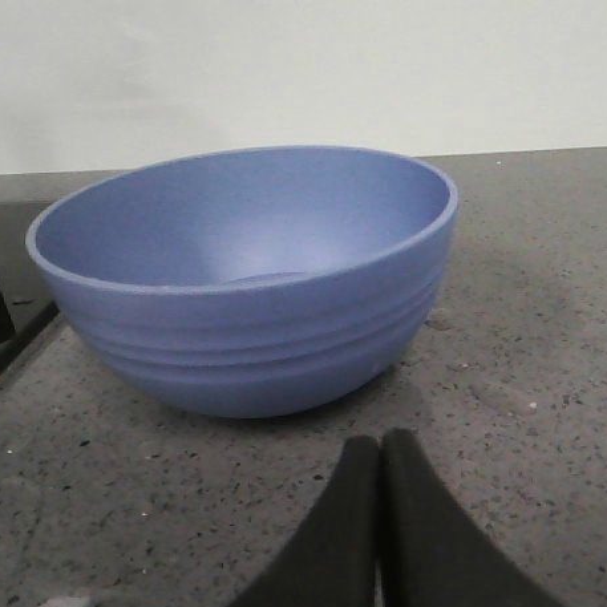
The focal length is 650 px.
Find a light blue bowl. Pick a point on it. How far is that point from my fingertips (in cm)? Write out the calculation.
Where the fingertips would meet: pixel (387, 481), depth ≈ 11.7 cm
Light blue bowl: pixel (247, 271), depth ≈ 31.2 cm
Ahead = object depth − fingertip depth = 31.2 − 11.7 = 19.5 cm
Right of the fingertips ≈ -6.6 cm
Down from the fingertips ≈ -4.8 cm
Distance = √(ahead² + right² + down²) = √(19.5² + (-6.6)² + (-4.8)²) = 21.1 cm
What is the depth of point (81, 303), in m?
0.184
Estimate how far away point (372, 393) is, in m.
0.251
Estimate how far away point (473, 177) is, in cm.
48.7
